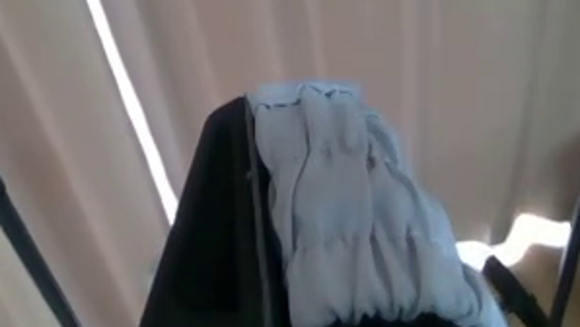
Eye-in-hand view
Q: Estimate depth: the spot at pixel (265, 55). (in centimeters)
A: It's 84.9 cm away.
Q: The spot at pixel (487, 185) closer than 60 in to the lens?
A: Yes
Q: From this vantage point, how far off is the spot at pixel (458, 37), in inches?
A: Around 39.8 in.
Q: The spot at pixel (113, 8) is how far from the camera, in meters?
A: I'd say 0.706 m.
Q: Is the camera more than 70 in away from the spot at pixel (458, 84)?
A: No
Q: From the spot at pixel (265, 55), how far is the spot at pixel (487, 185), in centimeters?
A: Around 60.0 cm.
